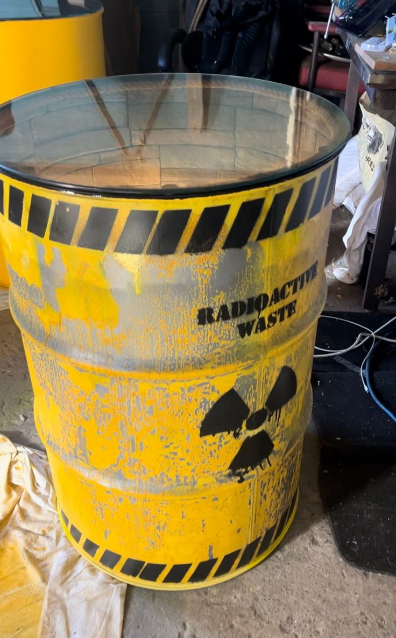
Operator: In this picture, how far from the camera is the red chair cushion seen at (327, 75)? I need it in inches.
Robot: 126.8 inches.
